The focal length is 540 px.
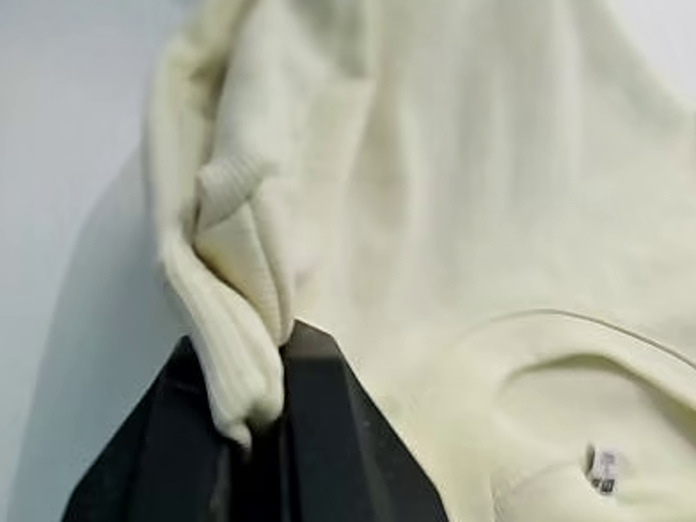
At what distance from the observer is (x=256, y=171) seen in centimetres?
7.8

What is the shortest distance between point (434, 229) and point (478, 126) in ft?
0.126

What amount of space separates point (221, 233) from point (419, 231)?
83 mm

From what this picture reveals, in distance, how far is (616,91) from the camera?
21.7 centimetres

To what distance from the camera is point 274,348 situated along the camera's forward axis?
0.069 meters

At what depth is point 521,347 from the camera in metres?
0.152

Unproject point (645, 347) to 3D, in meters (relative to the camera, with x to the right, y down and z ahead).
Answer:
(0.085, 0.026, 0.172)

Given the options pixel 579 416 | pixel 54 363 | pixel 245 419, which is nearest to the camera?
pixel 245 419

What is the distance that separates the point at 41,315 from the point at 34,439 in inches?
1.18

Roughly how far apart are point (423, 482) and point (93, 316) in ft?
0.317

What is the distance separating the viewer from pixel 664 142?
22.2cm

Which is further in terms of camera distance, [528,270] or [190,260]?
[528,270]

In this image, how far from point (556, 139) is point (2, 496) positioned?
0.182 m

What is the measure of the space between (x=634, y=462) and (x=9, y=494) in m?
0.157

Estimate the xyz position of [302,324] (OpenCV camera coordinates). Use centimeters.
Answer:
(-0.7, 0.9, 7.8)

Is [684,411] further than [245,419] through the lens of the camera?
Yes

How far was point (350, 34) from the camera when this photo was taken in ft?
0.477

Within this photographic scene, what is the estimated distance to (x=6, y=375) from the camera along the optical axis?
0.367ft

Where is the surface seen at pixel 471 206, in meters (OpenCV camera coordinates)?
(0.034, -0.015, 0.160)

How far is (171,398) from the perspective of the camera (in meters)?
0.060

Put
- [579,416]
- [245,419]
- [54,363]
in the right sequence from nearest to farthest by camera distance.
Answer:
[245,419]
[54,363]
[579,416]

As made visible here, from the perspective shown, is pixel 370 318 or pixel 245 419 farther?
pixel 370 318

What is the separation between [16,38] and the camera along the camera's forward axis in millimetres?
157
